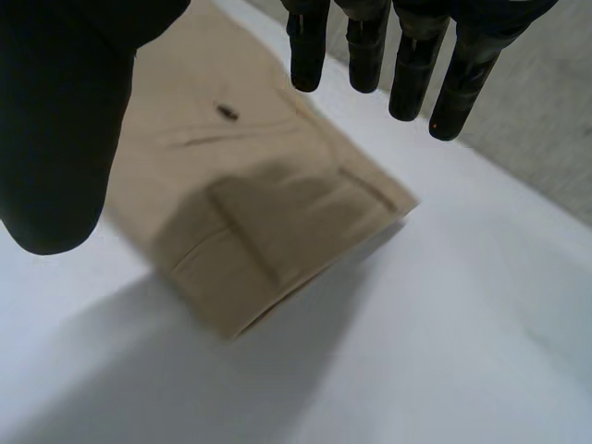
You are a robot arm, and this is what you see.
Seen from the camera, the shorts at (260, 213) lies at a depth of 228mm.
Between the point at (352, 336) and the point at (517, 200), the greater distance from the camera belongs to the point at (517, 200).
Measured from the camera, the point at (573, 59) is 489mm away.
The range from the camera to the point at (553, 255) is 394mm.
